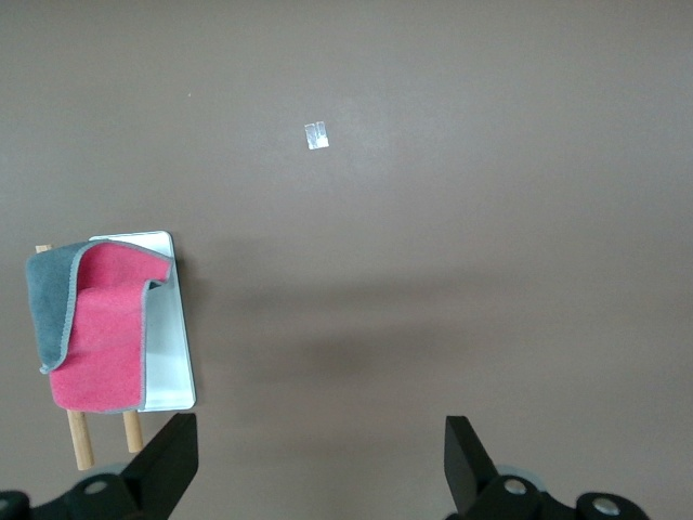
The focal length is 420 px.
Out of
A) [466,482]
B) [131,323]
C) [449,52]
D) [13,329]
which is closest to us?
[466,482]

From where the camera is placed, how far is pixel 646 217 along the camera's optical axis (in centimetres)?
51.5

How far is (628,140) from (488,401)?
36.9 centimetres

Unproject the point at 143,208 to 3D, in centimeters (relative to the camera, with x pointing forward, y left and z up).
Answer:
(53.0, 26.2, 7.1)

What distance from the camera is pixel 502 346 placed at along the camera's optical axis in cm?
54.4

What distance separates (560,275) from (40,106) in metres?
0.682

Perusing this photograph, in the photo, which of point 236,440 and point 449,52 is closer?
point 449,52

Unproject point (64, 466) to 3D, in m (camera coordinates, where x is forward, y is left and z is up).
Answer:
(0.588, 0.403, -0.285)

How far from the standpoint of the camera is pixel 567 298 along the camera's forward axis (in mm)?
532

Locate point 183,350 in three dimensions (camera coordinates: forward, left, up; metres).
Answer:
(0.550, 0.219, -0.113)

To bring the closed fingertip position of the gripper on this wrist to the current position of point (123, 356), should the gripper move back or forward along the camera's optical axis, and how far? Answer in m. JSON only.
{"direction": "forward", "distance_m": 0.282}

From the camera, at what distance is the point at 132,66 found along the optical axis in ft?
1.657

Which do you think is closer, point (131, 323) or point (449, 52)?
point (131, 323)

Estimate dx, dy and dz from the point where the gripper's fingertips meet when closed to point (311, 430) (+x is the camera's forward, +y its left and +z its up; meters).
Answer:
(0.405, 0.042, -0.163)

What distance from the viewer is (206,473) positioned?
583 millimetres

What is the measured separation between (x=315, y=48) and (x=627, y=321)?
518 millimetres

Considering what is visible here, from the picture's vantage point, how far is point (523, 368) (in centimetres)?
54.8

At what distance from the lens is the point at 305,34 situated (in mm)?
494

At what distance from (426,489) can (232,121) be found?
55.0cm

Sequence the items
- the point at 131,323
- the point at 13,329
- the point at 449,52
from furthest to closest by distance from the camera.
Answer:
the point at 13,329 → the point at 449,52 → the point at 131,323

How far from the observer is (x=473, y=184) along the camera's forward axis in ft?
1.689

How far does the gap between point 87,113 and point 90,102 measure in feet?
0.045

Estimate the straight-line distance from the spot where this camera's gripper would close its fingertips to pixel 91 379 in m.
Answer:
0.371

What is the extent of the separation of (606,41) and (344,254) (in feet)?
1.301

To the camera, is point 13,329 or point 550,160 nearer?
point 550,160

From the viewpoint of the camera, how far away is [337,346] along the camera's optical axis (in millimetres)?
550

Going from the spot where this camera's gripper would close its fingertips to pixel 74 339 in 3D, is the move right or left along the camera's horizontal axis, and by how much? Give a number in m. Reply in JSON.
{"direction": "left", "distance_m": 0.261}
